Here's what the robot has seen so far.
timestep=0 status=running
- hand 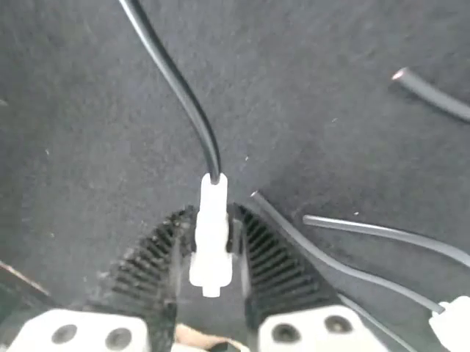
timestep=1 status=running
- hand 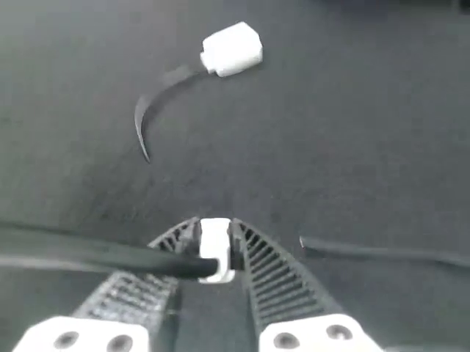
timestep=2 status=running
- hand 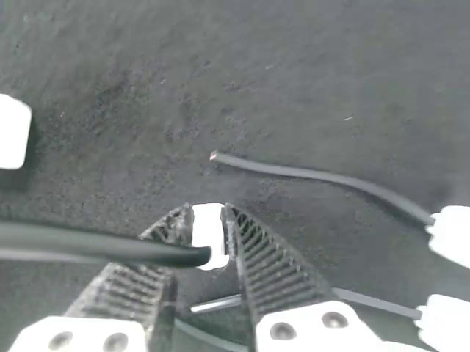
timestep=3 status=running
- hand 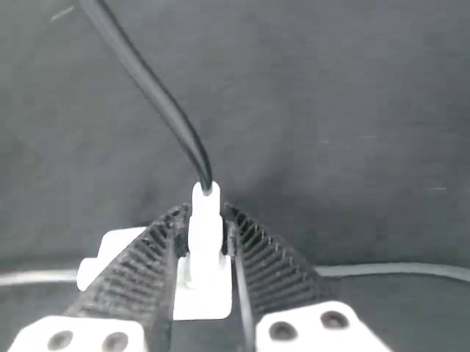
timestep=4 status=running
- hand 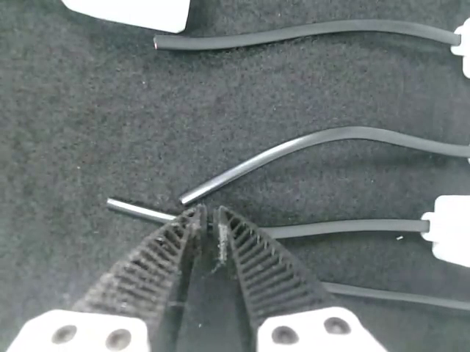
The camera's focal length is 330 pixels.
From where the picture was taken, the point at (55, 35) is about 0.144 m away.
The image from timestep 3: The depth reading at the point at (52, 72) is 0.136 m.
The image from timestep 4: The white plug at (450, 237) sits 0.148 m from the camera.
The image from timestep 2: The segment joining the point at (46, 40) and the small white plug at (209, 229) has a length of 0.121 m.
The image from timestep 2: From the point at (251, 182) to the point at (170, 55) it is 0.076 m.
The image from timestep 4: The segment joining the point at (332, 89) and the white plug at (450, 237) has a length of 0.084 m.
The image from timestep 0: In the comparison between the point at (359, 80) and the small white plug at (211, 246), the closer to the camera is the small white plug at (211, 246).
